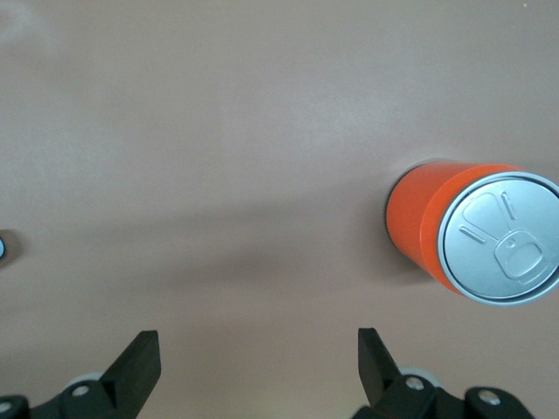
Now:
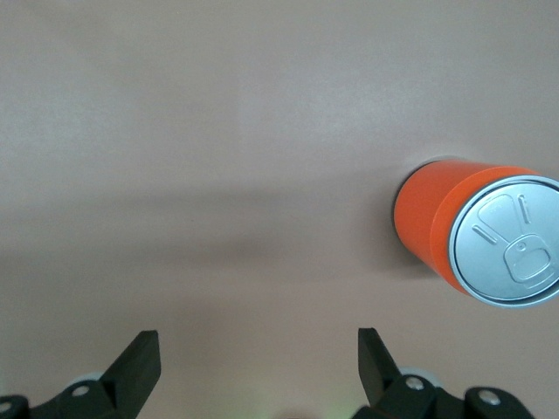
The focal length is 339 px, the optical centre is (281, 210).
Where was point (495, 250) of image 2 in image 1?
[485, 248]
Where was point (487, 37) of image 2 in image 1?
[457, 40]
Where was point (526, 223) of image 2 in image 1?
[512, 219]
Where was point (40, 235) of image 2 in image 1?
[41, 275]
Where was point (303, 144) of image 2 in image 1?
[289, 161]
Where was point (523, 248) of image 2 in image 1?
[513, 244]
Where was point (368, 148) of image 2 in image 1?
[353, 159]
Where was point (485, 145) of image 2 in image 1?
[468, 144]
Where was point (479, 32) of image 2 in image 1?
[449, 36]
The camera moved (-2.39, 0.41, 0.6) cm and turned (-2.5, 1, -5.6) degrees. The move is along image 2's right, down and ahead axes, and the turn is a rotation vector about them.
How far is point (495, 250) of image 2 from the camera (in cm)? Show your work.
Same point in image 1: (485, 248)
Lens distortion: small
Without the rotation = (485, 248) rotated by (2.5, -1, 5.6) degrees = (472, 252)
Shift in x = 472 - 495 = -23 px
Pixels from centre = 472 - 281 = 191 px
Depth = (focal length * move right - pixels from centre * move ahead) / shift = (339 * (-2.39) - 191 * 0.6) / (-23) = (-810.21 - 114.6) / (-23) = -924.81 / (-23) = 40.2 cm
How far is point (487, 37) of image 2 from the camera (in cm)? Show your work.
Same point in image 1: (457, 40)
Lens distortion: small
Without the rotation = (457, 40) rotated by (2.5, -1, 5.6) degrees = (470, 41)
Shift in x = 470 - 487 = -17 px
Pixels from centre = 470 - 281 = 189 px
Depth = (focal length * move right - pixels from centre * move ahead) / shift = (339 * (-2.39) - 189 * 0.6) / (-17) = (-810.21 - 113.4) / (-17) = -923.61 / (-17) = 54.3 cm
